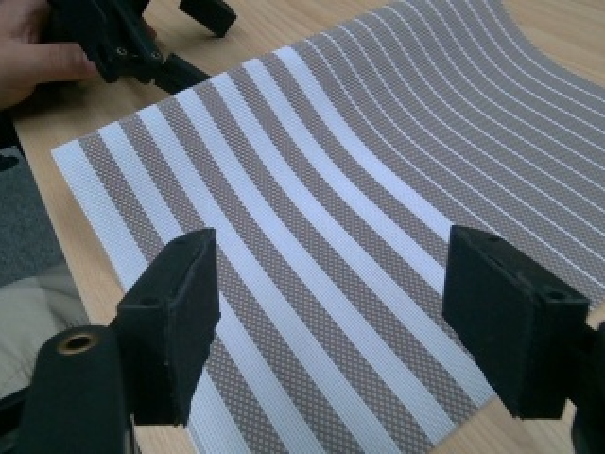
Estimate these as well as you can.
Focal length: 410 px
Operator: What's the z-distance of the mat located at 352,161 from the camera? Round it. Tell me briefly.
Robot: Roughly 23 cm.
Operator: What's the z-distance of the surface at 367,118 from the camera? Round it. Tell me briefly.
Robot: Roughly 25 cm.
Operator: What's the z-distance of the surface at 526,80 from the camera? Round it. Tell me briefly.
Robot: Roughly 27 cm.
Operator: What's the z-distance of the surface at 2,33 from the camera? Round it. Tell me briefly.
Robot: Roughly 25 cm.
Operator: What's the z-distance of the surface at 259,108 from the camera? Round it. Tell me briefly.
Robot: Roughly 24 cm.
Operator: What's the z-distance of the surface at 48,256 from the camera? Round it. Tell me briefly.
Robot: Roughly 107 cm.
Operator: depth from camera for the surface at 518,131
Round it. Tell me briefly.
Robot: Estimated at 24 cm.
